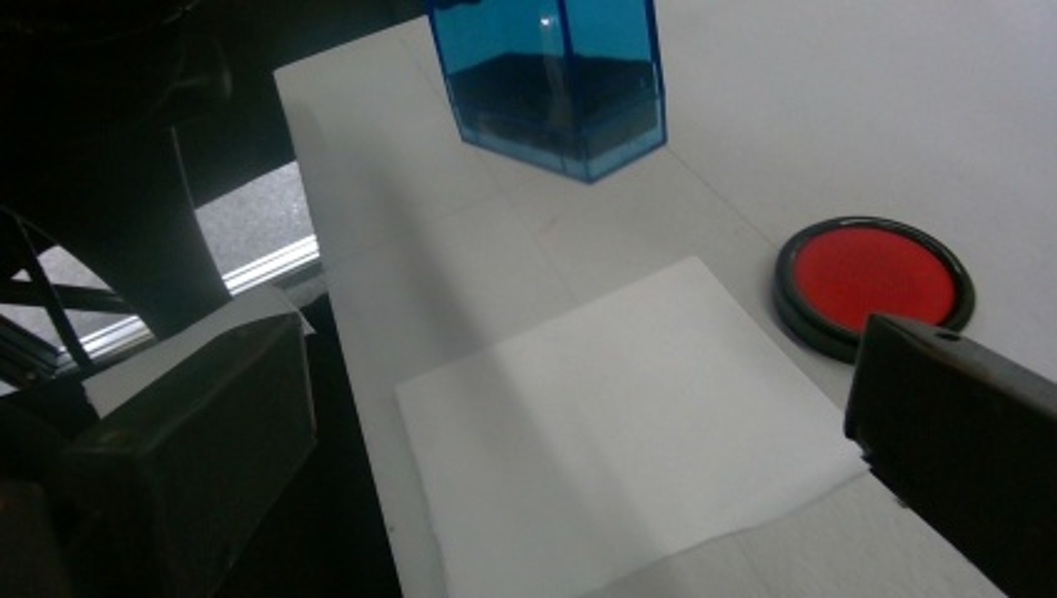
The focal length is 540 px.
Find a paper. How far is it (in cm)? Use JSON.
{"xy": [624, 437], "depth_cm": 20.4}
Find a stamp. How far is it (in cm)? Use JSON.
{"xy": [876, 277], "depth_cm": 21.2}
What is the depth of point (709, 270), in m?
0.243
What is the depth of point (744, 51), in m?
0.344
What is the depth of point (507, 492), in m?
0.199
